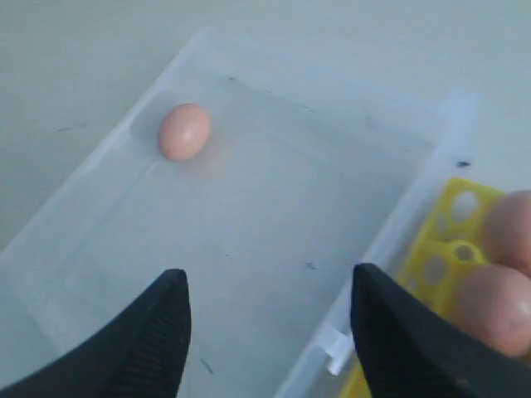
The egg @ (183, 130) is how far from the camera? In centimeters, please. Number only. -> 34.8
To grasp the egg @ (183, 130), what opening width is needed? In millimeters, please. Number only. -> 44
